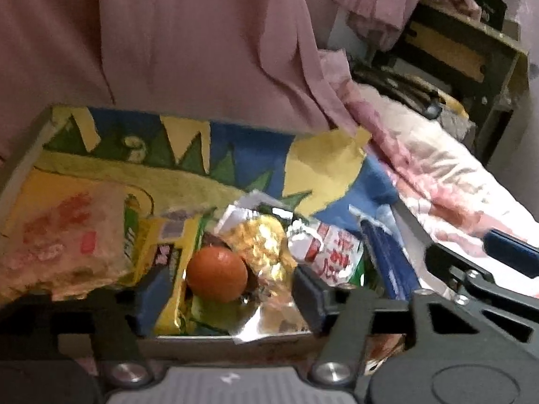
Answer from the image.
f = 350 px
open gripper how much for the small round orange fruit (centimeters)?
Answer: 3.3 cm
